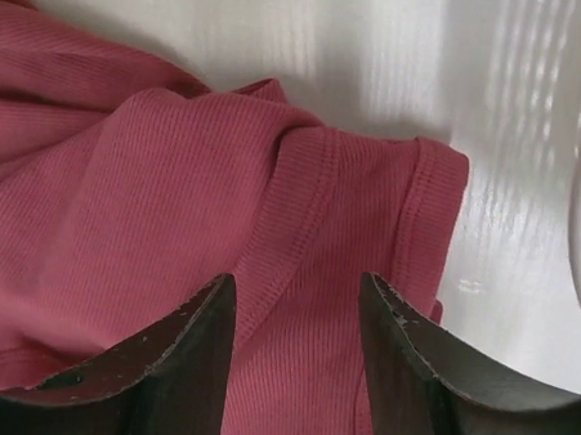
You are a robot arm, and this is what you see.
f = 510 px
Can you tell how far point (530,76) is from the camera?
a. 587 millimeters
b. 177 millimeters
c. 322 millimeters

b

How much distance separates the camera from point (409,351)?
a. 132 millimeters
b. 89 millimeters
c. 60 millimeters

b

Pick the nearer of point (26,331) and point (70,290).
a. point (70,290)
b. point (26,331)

a

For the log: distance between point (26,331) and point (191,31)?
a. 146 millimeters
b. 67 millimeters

a

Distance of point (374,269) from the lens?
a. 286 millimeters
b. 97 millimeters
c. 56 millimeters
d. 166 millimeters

d

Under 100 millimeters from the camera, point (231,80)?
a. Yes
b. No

b

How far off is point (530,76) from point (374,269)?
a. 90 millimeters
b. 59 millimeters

a

